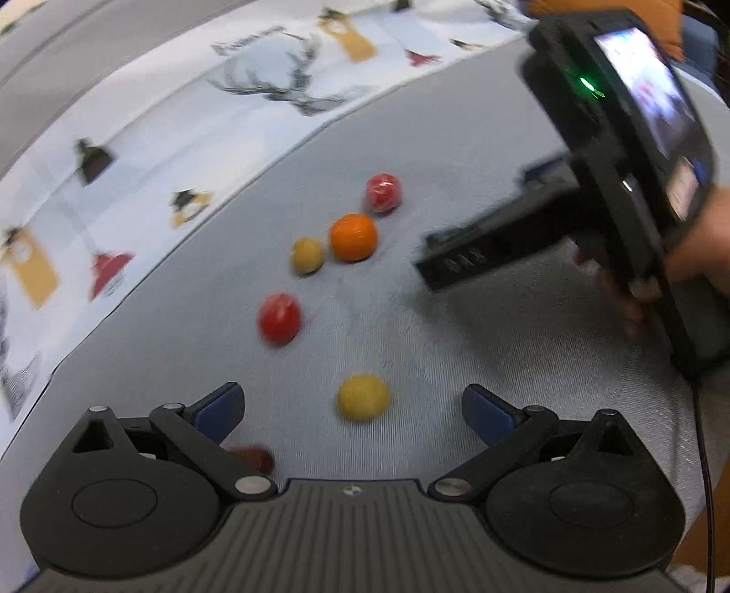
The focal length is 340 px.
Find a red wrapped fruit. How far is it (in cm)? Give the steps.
Pixel: (384, 193)
Edges: (365, 192), (401, 197)
Apparent size = √((401 - 365)² + (197 - 192)²) = 36 px
Real size ≈ 2.9 cm
Distance = focal length · real size / apparent size = 340 · 2.9 / 36 = 27.4 cm
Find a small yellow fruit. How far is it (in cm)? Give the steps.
Pixel: (307, 256)
Edges: (307, 237), (307, 276)
Apparent size = 276 - 237 = 39 px
Real size ≈ 3.0 cm
Distance = focal length · real size / apparent size = 340 · 3.0 / 39 = 26.2 cm
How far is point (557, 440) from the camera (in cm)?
7.5
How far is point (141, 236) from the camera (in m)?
0.36
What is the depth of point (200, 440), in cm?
7.6
